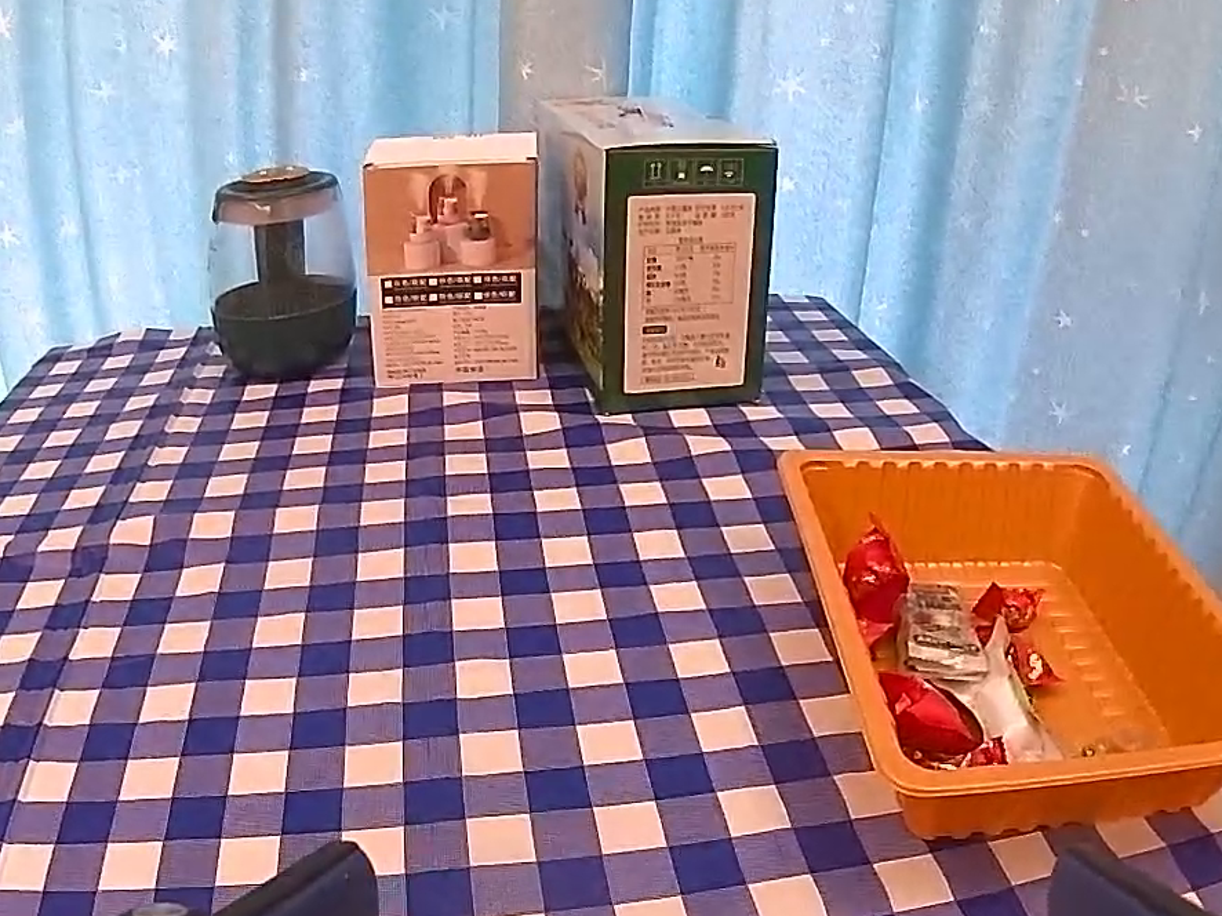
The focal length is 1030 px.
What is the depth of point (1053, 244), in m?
1.016
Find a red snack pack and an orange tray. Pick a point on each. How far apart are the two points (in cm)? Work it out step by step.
Red snack pack: at (876, 578), depth ≈ 52.9 cm
Orange tray: at (1167, 678), depth ≈ 51.0 cm
Gap in the image plane ≈ 16.6 cm
Depth gap = 52.9 − 51.0 = 1.9 cm
Straight-line distance = √(gap in the image plane² + depth gap²) = √(16.6² + 1.9²) = 16.7 cm
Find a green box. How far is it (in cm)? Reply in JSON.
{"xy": [654, 192], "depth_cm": 67.0}
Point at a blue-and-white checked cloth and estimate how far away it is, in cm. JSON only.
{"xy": [193, 628], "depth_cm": 52.3}
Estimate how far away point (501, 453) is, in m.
0.701
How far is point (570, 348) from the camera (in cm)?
84.8
